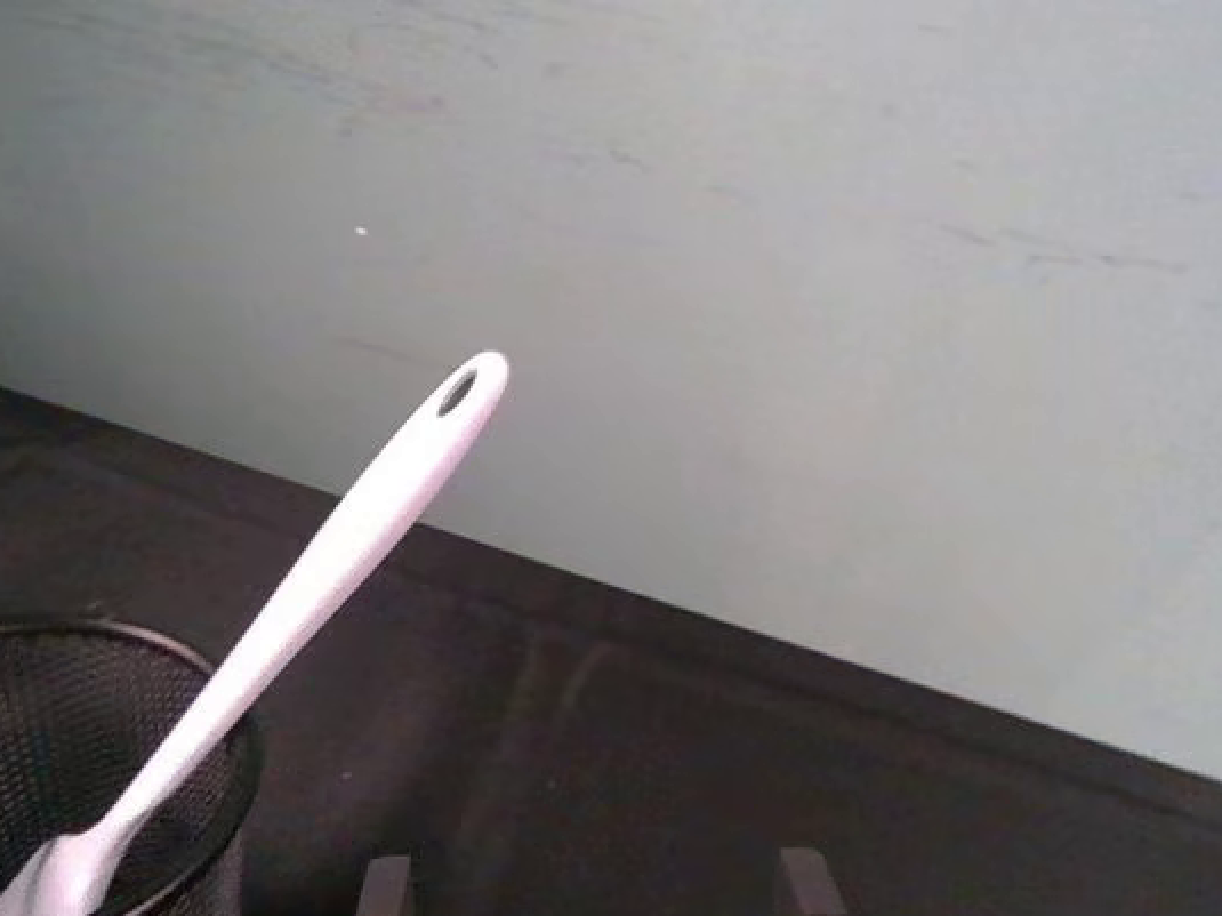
- How far back from the lens is the spoon at <65, 878>?
1) 9 cm 2) 19 cm 3) 41 cm
- 2
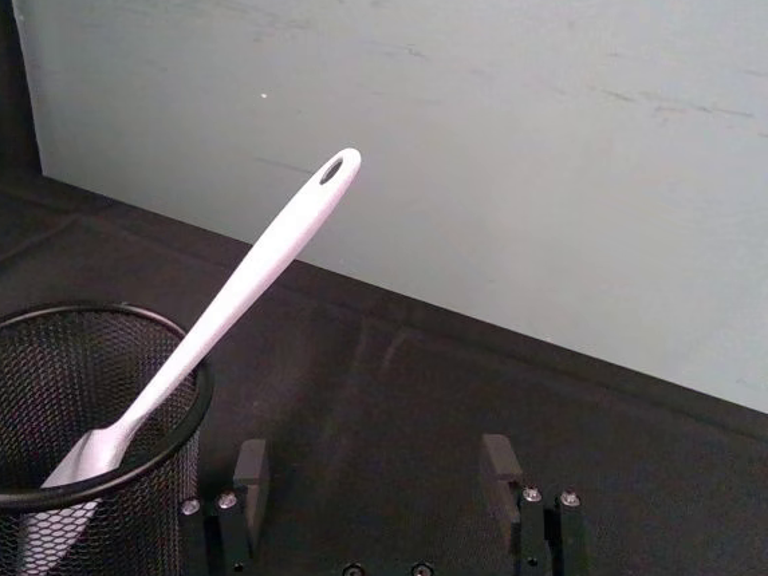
- How far back from the lens is the handle at <307, 210>?
1) 18 cm 2) 27 cm 3) 43 cm
- 1
